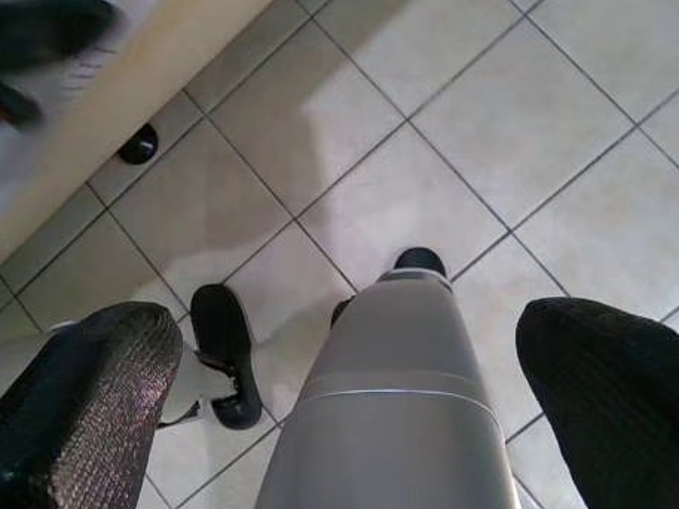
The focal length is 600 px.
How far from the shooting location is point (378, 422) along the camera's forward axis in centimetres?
19.5

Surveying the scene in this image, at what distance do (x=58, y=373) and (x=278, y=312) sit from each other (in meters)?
0.656

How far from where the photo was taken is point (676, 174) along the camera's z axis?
2.224ft

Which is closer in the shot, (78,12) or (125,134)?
(78,12)

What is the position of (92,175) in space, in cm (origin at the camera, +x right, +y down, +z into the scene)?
(-31.5, -10.0, 75.7)

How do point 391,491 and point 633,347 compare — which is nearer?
point 633,347

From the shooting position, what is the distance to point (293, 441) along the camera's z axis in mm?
198

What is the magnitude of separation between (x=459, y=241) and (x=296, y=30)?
31.7cm

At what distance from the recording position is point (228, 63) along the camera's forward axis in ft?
2.422

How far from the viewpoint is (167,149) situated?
2.452 ft

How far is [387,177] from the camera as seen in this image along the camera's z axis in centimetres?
71.5

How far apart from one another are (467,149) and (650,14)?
242 mm

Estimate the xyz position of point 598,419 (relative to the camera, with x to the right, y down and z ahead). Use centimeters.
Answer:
(3.4, 2.2, 8.0)

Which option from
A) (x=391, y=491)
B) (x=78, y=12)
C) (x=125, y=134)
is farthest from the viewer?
(x=125, y=134)

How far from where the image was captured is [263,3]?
65.1 centimetres

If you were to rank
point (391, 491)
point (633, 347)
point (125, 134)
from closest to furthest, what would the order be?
point (633, 347), point (391, 491), point (125, 134)

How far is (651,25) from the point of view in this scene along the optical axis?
2.256 ft

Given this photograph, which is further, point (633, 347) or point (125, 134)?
point (125, 134)

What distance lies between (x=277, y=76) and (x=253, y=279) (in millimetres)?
247

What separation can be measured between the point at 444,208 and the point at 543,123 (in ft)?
0.470

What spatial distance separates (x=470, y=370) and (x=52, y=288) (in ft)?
2.211

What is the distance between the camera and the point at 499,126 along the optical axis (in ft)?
2.302

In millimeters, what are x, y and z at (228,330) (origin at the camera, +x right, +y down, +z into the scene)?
(-134, 91, 713)
